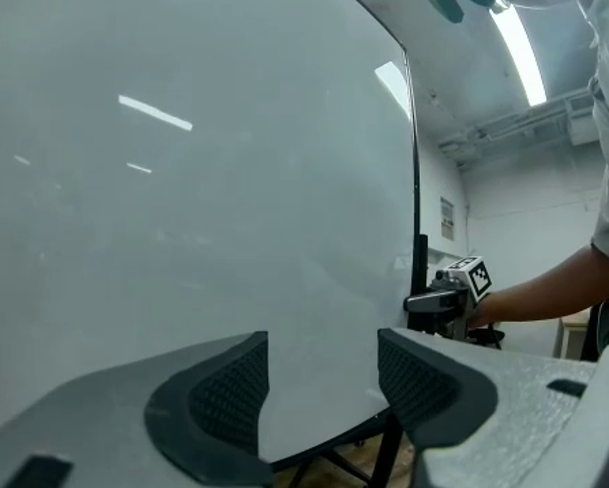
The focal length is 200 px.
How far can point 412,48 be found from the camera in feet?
4.96

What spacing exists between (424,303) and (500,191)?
3.84 meters

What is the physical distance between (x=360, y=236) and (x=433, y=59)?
9.150ft

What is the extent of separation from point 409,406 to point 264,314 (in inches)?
5.91

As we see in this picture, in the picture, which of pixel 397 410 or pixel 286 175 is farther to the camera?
pixel 286 175

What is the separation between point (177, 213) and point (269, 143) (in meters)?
0.09

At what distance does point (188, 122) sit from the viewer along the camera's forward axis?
0.462ft

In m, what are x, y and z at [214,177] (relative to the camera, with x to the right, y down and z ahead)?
(-0.070, -0.050, 0.149)

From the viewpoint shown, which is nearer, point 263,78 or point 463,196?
point 263,78

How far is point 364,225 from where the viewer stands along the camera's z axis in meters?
0.27

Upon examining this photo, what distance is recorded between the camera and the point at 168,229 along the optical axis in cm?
13.9

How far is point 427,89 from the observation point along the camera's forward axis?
6.008ft

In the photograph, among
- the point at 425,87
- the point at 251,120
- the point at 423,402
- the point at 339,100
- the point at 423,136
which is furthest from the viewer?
the point at 423,136

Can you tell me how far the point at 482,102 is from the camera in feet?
5.90

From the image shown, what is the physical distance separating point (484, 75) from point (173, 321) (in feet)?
10.79

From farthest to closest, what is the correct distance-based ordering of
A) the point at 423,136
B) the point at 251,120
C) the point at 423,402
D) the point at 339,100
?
the point at 423,136 > the point at 339,100 > the point at 251,120 > the point at 423,402

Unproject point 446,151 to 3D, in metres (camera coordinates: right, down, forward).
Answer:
(2.314, -1.511, 2.742)

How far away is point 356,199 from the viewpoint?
260mm

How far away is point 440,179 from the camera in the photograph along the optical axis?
2.60 metres

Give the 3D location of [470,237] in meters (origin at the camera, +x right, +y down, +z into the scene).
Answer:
(2.854, -0.074, 2.911)

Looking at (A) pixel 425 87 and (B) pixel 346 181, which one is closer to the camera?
(B) pixel 346 181

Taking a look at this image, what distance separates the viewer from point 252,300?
0.604 ft

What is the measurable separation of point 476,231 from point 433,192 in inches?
50.99
